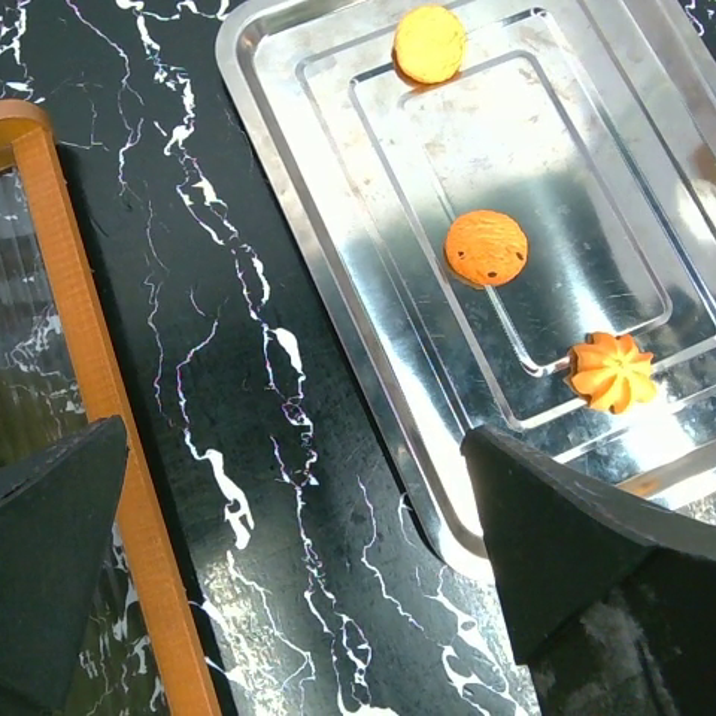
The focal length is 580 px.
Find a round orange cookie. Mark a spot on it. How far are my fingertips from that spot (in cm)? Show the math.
Where the fingertips would meet: at (298, 439), depth ≈ 14.9 cm
Round orange cookie: at (488, 246), depth ≈ 31.0 cm
Forward = object depth - fingertip depth = 31.0 - 14.9 = 16.1 cm
Right of the fingertips ≈ 9.9 cm
Down from the fingertips ≈ -8.2 cm
Distance = √(forward² + right² + down²) = √(16.1² + 9.9² + (-8.2)²) = 20.6 cm
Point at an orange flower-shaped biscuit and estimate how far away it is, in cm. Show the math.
Pixel: (610, 369)
Edge pixels: (573, 371), (649, 375)
Size in the image = √((649 - 573)² + (375 - 371)²) = 76 px
Physical size ≈ 3.7 cm
Depth = focal length · physical size / size in the image = 580 · 3.7 / 76 = 28.2 cm
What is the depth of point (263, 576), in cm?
29.1
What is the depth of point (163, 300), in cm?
31.6
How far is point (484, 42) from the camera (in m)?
0.341
